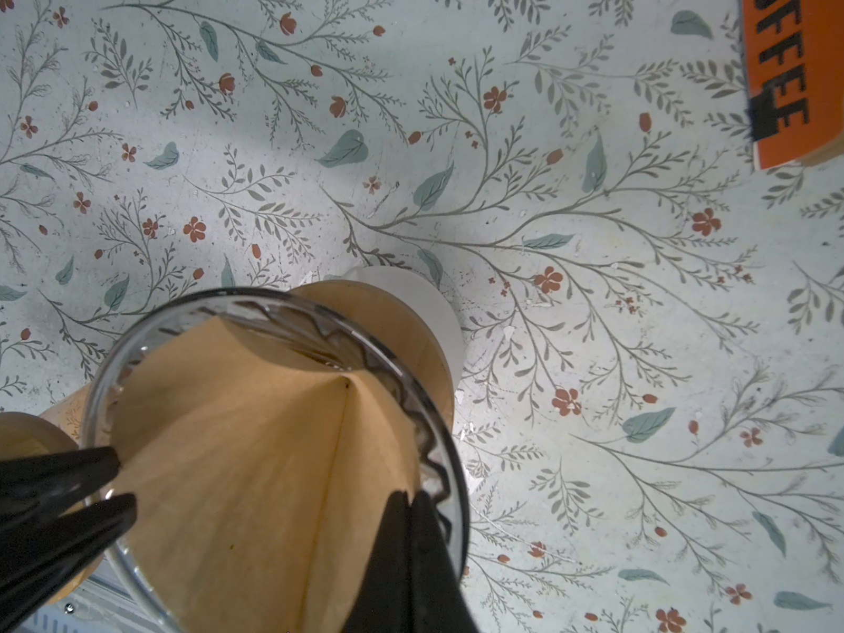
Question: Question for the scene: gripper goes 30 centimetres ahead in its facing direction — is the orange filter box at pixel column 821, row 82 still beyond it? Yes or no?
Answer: no

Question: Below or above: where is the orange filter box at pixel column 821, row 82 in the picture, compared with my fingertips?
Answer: above

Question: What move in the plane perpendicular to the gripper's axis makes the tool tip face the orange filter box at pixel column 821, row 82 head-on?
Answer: 18.3 centimetres to the right, then 10.1 centimetres up

